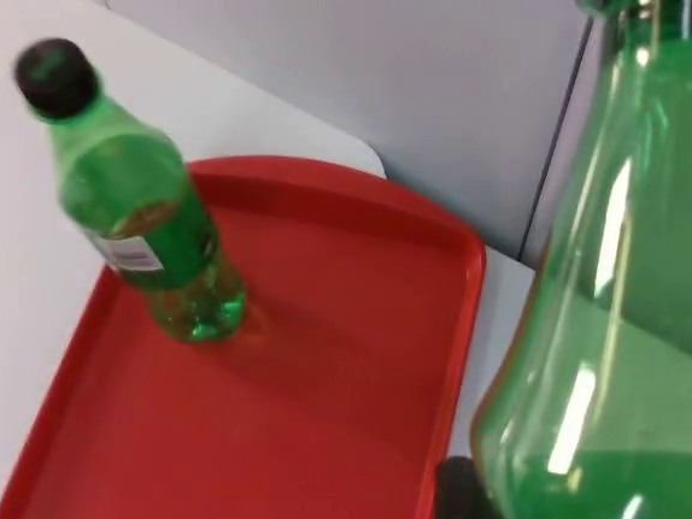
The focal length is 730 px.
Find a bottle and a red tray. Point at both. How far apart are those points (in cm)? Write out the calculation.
Bottle: pixel (128, 193), depth ≈ 34.5 cm
Red tray: pixel (275, 450), depth ≈ 47.0 cm
Gap across the image ≈ 15.4 cm
Depth gap = 47.0 - 34.5 = 12.5 cm
Distance = √(gap across the image² + depth gap²) = √(15.4² + 12.5²) = 19.8 cm
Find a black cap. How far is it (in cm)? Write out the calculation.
Pixel: (56, 77)
Edge pixels: (34, 45), (78, 112)
Size in pixels = √((78 - 34)² + (112 - 45)²) = 80 px
True size ≈ 3.3 cm
Distance = focal length × true size / size in pixels = 730 × 3.3 / 80 = 30.1 cm
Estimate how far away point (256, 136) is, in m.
0.573
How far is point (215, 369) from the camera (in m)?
0.495
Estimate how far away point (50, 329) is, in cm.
51.9
